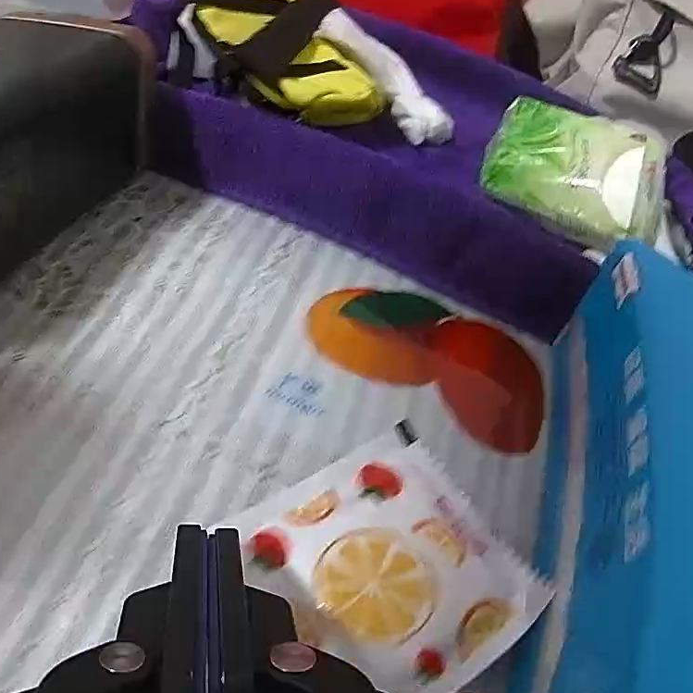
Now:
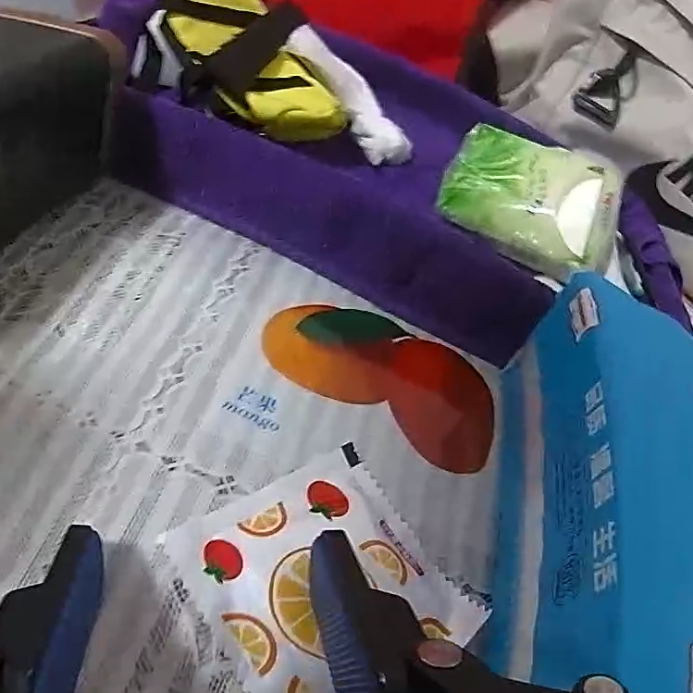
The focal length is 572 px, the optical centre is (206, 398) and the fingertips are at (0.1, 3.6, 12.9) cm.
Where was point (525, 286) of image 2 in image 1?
[571, 261]
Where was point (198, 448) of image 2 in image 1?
[241, 435]
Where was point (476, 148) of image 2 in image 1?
[517, 122]
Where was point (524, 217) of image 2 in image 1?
[567, 191]
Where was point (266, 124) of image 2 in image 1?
[301, 110]
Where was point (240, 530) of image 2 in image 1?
[288, 519]
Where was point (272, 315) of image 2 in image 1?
[315, 301]
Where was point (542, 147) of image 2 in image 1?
[583, 117]
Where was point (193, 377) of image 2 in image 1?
[236, 365]
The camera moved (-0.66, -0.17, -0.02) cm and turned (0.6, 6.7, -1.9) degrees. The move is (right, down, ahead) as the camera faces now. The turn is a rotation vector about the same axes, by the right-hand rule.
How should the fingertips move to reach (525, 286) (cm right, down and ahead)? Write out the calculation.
Same point in image 1: (571, 261)
Lens distortion: too large to triangulate
Depth ≈ 17.0 cm
Right of the camera ≈ 10.8 cm
Down from the camera ≈ -3.8 cm
Offset = (right, down, depth) - fingertips = (10.8, -3.8, 17.0) - (0.1, 3.6, 12.9) = (10.7, -7.4, 4.1) cm
If I closed now, would that point be between the fingertips? no
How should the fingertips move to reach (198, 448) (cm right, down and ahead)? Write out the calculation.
Same point in image 1: (241, 435)
Lens distortion: small
Corrected for the turn = (241, 435) rotated by (-0.6, -6.7, 1.9) degrees = (173, 441)
Parallax in x = 173 - 198 = -25 px
Pixels from centre = 173 - 206 = -33 px
Depth = (focal length * move right - pixels from centre * move ahead) / parallax = (572 * (-0.66) - (-33) * (-0.02)) / (-25) = (-377.52 - 0.66) / (-25) = -378.18 / (-25) = 15.1 cm
Right of the camera = (x - centre x) * depth / focal length = (198 - 206) * 15.1 / 572 = -0.2 cm
Down from the camera = (y - centre y) * depth / focal length = (448 - 398) * 15.1 / 572 = 1.3 cm
Offset = (right, down, depth) - fingertips = (-0.2, 1.3, 15.1) - (0.1, 3.6, 12.9) = (-0.3, -2.3, 2.2) cm
If I closed now, would that point be between the fingertips? no
